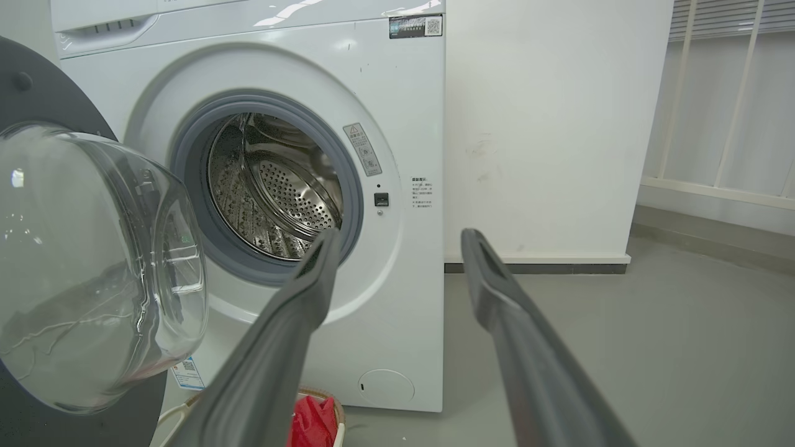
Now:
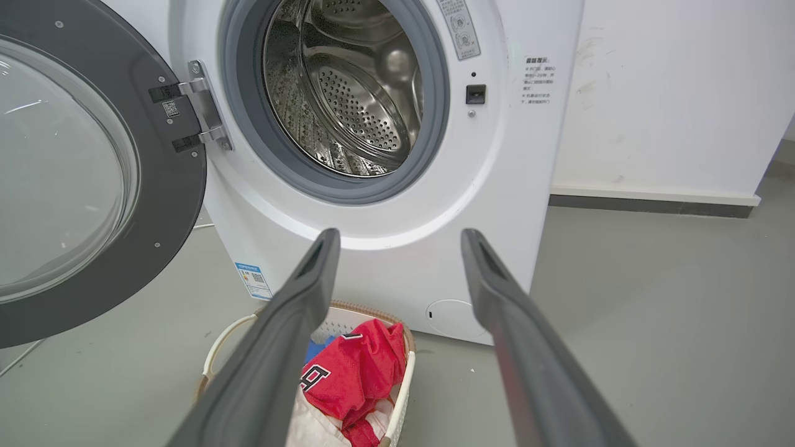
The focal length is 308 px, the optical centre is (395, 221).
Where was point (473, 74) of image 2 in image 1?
[378, 186]
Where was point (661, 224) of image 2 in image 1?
[559, 283]
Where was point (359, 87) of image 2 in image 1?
[296, 178]
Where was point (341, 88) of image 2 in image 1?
[280, 178]
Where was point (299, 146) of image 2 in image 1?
[236, 233]
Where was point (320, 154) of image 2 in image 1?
[259, 237]
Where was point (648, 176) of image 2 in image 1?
[543, 244]
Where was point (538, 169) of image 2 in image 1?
[432, 253]
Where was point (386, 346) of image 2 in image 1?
[318, 421]
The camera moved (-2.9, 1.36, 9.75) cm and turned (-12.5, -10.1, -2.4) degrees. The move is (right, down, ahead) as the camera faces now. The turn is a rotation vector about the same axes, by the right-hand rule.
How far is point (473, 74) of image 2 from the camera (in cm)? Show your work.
In image 1: (378, 186)
Lens distortion: small
Corrected for the turn = (378, 186) rotated by (12.5, 10.1, 2.4) degrees = (436, 115)
Parallax in y = 115 - 74 = 41 px
Pixels from centre = 115 - 221 = -106 px
Depth = (focal length * move down - pixels from centre * move ahead) / parallax = (308 * 1.36 - (-106) * 9.75) / 41 = (418.88 - (-1033.5)) / 41 = 1452.38 / 41 = 35.4 cm
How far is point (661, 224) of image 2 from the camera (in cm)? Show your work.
In image 1: (559, 283)
Lens distortion: too large to triangulate
Depth ≈ 87.2 cm
